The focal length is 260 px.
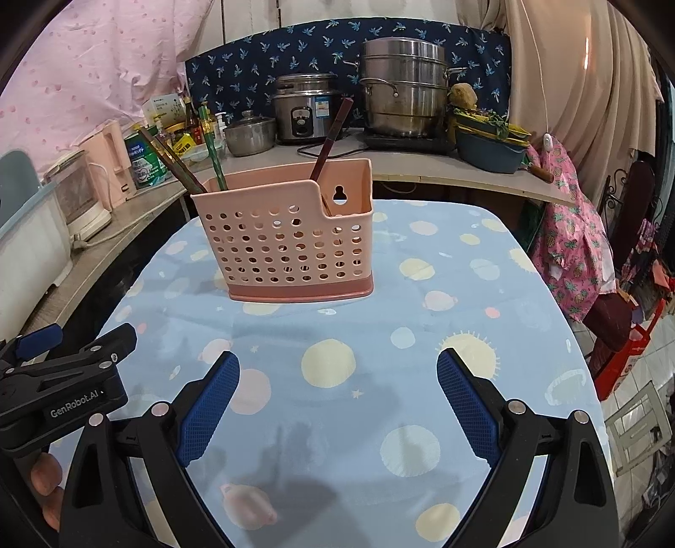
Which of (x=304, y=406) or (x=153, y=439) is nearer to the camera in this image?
(x=153, y=439)

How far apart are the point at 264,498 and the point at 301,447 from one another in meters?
0.06

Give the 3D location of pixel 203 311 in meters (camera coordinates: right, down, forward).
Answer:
(-0.174, 0.037, 0.304)

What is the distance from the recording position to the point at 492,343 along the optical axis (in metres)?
0.24

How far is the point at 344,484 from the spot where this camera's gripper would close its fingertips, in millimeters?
123

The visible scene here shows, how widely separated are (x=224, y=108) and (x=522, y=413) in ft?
4.56

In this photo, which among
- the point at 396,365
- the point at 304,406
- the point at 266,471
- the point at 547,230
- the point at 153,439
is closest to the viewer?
the point at 153,439

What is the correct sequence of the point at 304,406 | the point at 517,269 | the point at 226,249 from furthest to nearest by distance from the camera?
the point at 517,269
the point at 226,249
the point at 304,406

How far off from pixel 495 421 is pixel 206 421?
9.7 cm

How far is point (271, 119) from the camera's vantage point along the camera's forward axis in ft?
2.41

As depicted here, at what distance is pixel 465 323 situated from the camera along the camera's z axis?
0.26 metres

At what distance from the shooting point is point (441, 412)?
7.68 inches

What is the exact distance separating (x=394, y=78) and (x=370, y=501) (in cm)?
84.3

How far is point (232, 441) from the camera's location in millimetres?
185

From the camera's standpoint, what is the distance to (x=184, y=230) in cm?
48.9

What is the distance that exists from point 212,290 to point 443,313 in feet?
0.98

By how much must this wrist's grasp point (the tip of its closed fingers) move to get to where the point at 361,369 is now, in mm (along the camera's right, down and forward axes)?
(20, 45, 107)

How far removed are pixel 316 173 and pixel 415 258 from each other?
19.7cm

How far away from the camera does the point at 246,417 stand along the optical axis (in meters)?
0.20

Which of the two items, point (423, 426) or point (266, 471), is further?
point (423, 426)

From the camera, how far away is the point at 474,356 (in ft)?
0.76

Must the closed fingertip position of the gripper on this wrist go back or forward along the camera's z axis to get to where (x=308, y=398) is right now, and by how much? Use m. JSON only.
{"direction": "forward", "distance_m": 0.089}

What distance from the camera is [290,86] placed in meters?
0.66

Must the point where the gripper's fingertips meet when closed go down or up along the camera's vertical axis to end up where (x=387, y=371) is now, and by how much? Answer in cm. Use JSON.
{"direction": "down", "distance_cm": 4.6}

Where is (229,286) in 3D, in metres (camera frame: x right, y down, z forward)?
(-0.139, 0.005, 0.312)

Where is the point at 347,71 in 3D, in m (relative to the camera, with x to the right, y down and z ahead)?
(0.033, -0.858, 0.804)

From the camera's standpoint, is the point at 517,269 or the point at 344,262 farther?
the point at 517,269
